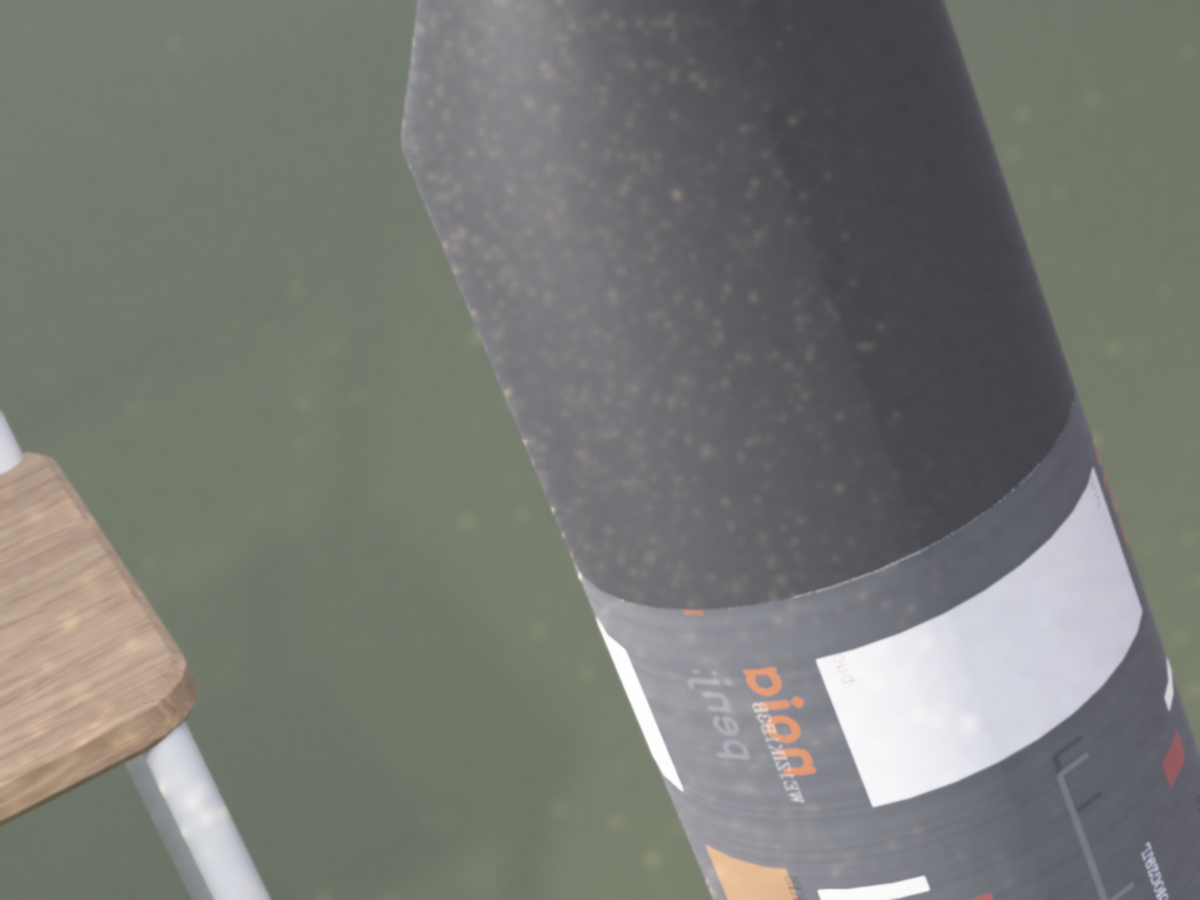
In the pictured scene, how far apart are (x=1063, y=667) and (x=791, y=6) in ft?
0.395

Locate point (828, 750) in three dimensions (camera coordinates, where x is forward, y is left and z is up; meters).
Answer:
(0.585, -0.036, -0.048)

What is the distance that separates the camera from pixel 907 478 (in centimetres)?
56.5

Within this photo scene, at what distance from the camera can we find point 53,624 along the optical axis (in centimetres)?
207.8

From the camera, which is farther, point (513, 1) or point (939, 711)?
point (939, 711)

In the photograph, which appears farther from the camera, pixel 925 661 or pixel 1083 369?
pixel 1083 369

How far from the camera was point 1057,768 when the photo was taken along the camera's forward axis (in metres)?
0.592

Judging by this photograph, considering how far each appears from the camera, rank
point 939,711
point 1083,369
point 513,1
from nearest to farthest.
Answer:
point 513,1, point 939,711, point 1083,369

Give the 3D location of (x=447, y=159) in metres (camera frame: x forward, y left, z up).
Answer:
(0.558, 0.023, 0.044)

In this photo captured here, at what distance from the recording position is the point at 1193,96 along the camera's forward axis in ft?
10.862

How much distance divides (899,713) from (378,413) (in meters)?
2.769

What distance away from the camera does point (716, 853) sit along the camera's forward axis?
616 millimetres

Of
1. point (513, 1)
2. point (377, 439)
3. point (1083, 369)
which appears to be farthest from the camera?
point (377, 439)

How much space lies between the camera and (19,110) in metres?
4.510

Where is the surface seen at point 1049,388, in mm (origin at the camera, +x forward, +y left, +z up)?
(585, -72, 10)

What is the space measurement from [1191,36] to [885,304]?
2943 millimetres

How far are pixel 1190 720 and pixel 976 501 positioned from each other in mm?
1904

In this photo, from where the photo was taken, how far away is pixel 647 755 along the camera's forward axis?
2646 millimetres

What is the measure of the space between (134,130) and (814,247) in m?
3.798

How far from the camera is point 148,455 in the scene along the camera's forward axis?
344.0cm

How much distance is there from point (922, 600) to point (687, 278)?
6.7cm

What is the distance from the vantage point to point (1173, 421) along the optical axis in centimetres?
280.1
